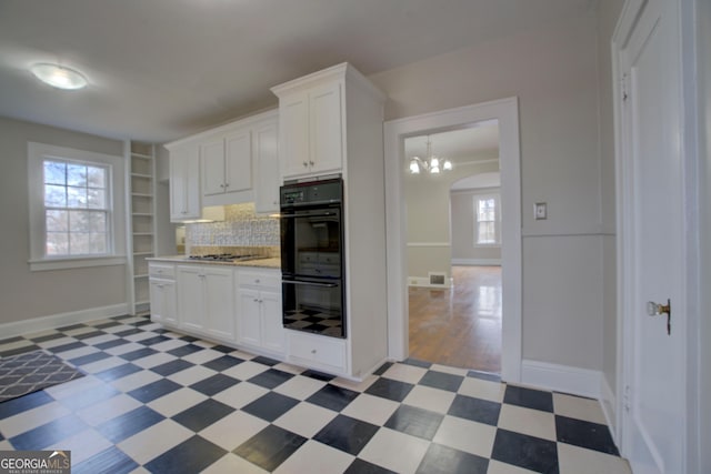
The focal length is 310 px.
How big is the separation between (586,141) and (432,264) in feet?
14.9

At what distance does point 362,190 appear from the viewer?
255 cm

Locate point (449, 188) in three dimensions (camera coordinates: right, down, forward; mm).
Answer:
(1944, -1012, 6398)

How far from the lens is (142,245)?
16.0 feet

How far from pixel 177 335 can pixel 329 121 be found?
3082mm

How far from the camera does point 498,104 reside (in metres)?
2.37

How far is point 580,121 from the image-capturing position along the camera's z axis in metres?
2.15

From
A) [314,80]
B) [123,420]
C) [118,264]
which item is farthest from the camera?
[118,264]

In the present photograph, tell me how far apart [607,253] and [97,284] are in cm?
596

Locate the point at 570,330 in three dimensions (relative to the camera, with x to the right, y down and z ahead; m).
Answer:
(1.54, 0.67, 2.21)

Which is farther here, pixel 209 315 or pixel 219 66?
pixel 209 315

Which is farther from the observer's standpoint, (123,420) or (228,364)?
(228,364)

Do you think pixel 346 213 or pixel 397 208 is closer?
pixel 346 213

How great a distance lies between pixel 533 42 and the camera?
228 cm

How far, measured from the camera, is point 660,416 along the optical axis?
3.85 feet

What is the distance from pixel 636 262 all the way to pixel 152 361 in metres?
3.68

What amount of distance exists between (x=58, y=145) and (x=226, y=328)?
3.53 meters

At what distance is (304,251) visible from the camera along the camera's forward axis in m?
2.61

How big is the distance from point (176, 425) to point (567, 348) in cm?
267

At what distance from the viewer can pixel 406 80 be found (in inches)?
109

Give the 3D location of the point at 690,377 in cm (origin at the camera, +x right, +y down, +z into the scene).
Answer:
(90, 38, 83)

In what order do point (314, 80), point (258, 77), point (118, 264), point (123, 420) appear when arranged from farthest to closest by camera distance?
point (118, 264) → point (258, 77) → point (314, 80) → point (123, 420)

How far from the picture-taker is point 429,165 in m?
5.51
